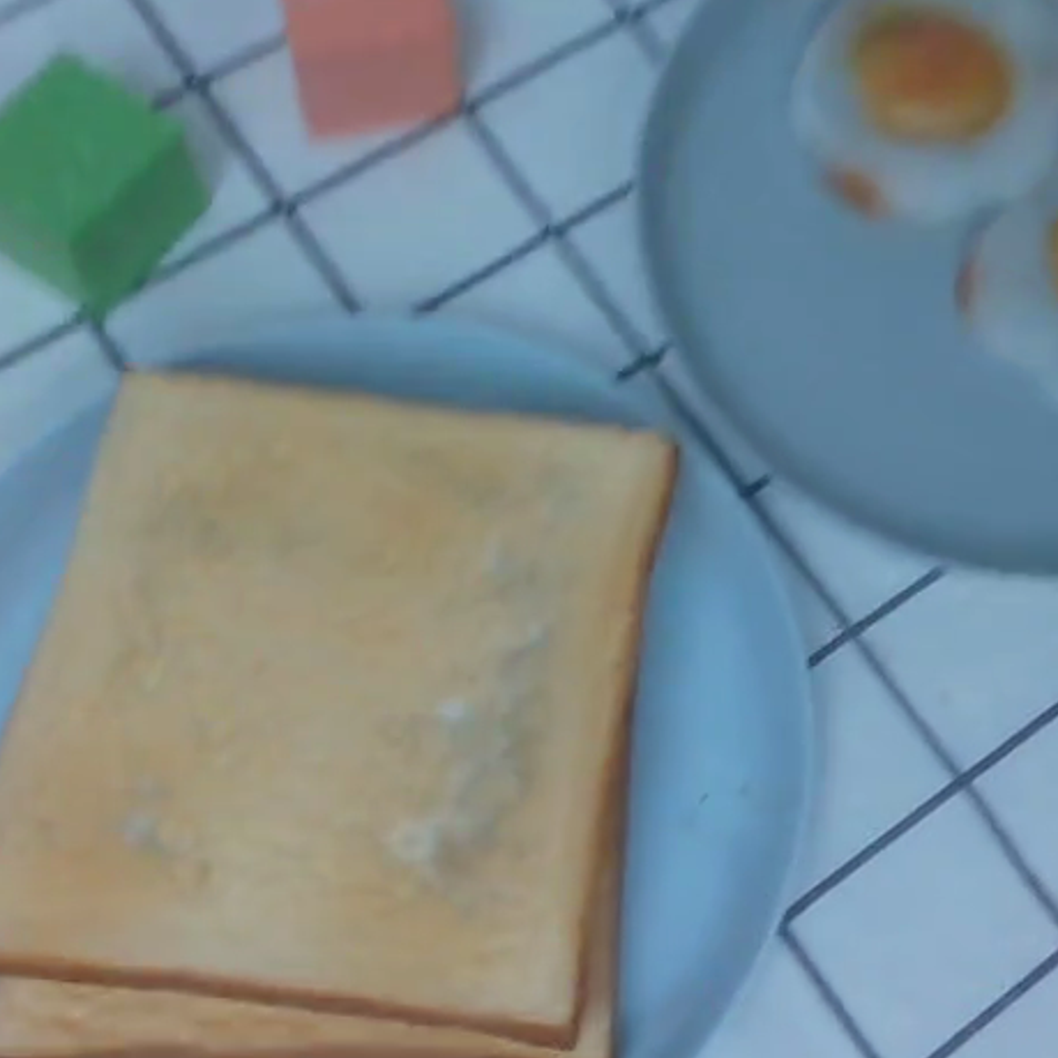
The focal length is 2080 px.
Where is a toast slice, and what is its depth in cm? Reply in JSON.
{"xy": [300, 810], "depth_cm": 39.8}
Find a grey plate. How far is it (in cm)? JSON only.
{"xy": [893, 422], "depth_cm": 50.8}
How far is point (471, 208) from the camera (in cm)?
53.1
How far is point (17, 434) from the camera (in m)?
0.483
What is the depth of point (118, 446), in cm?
43.6
